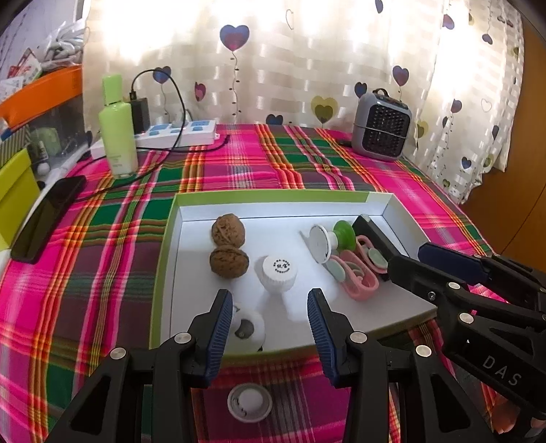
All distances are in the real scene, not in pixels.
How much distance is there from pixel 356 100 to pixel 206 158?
0.411m

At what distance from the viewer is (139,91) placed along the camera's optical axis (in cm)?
39.0

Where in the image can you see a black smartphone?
(48, 219)

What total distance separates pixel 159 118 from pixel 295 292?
0.511 metres

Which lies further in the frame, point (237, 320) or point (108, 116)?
point (108, 116)

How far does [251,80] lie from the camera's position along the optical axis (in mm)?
425

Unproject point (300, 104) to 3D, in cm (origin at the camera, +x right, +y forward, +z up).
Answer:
(6.8, 49.7, 29.0)

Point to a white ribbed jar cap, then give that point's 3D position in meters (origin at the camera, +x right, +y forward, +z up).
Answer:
(278, 273), at (0.004, 0.158, -0.038)

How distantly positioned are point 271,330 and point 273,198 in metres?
0.121

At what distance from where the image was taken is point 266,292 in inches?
6.52

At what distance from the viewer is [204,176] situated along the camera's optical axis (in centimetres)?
27.9

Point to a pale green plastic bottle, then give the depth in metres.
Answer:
(118, 130), 0.226 metres

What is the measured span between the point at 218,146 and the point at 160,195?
14.9cm

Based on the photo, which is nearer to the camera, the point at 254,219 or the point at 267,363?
the point at 267,363

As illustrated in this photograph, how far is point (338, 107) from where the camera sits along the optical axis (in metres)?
0.500

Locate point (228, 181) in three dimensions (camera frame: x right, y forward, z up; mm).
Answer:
(-55, 276, 51)

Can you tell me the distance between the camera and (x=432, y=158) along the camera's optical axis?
23.95 inches

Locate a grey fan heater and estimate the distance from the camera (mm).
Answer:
[381, 132], 367 mm

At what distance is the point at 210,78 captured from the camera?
408 millimetres

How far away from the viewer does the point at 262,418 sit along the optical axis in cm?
8.8

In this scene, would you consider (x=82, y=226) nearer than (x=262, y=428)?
No
